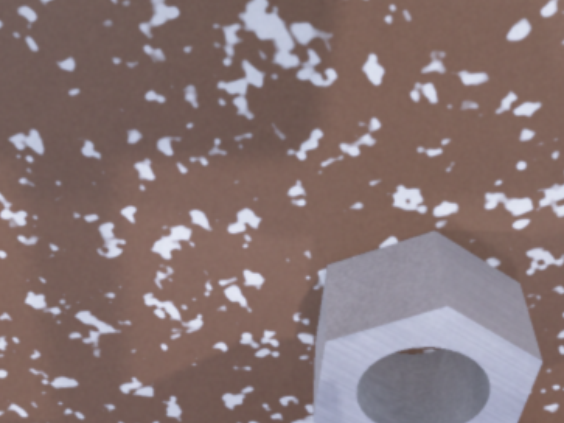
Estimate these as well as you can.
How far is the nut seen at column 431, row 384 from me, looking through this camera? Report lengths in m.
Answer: 0.153 meters
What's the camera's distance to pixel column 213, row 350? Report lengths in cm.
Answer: 16.3 centimeters
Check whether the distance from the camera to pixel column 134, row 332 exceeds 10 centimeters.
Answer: yes
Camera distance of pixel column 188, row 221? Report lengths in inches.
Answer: 5.6 inches
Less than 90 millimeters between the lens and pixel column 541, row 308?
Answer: no
